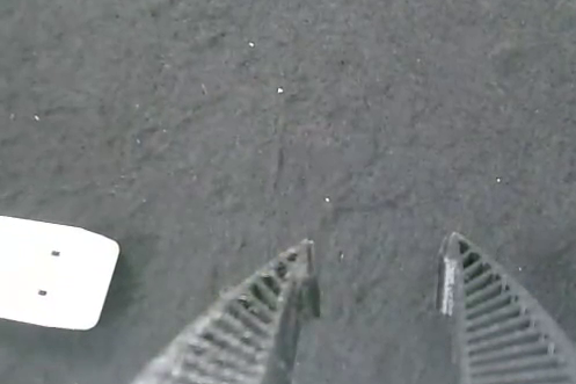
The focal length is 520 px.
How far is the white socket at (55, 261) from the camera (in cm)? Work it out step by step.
Actual size ≈ 2.9 cm
Edges: (45, 326), (61, 226)
Size in pixels = √((61 − 45)² + (326 − 226)²) = 101 px
Depth = focal length × actual size / size in pixels = 520 × 2.9 / 101 = 14.9 cm
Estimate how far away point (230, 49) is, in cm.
19.9
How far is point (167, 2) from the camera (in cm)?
20.7
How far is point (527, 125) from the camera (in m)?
0.181
